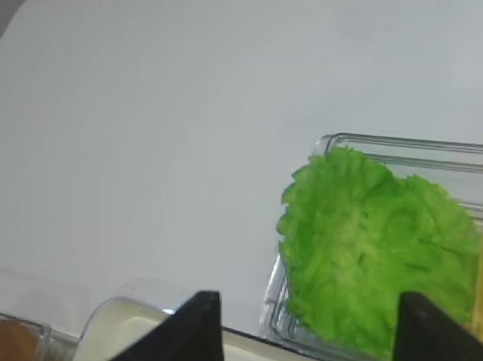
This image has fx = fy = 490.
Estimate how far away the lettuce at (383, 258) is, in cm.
28.8
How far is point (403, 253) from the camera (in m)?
0.305
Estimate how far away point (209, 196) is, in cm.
42.9
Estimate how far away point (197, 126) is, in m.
0.468
